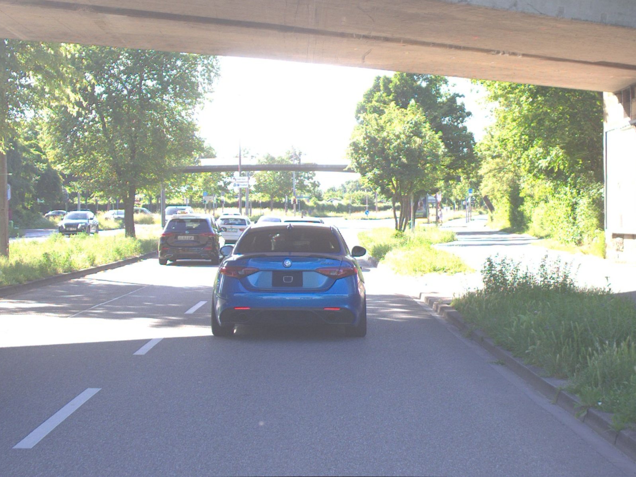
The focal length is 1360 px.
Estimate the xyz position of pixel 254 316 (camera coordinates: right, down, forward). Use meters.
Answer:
(-0.72, 0.87, 15.37)

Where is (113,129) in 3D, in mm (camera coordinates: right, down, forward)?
(-7757, -4111, 51783)

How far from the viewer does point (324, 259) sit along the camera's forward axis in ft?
50.9

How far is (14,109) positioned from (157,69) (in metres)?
20.2

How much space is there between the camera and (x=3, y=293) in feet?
78.0

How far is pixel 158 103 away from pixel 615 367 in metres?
43.0

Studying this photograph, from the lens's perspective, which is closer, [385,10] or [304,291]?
[304,291]

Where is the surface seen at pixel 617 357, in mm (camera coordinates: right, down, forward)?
(2350, 922, 10669)

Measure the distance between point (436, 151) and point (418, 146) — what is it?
5.02ft

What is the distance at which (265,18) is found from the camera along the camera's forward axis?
71.0 feet

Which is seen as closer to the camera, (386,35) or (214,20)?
(214,20)

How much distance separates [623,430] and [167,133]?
150 ft

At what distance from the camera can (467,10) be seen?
20859mm

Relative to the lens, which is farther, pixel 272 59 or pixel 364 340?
pixel 272 59

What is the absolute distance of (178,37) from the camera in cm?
2370

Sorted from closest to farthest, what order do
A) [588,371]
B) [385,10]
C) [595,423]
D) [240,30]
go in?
[595,423] → [588,371] → [385,10] → [240,30]

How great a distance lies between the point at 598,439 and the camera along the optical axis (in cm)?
926

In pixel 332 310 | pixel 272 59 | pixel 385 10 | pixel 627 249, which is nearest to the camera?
pixel 332 310

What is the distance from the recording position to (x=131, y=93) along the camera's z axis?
5172 centimetres

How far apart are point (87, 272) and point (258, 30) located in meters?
11.1

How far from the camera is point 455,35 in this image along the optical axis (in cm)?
2404

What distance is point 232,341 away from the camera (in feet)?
53.3

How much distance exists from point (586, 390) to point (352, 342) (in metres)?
5.97
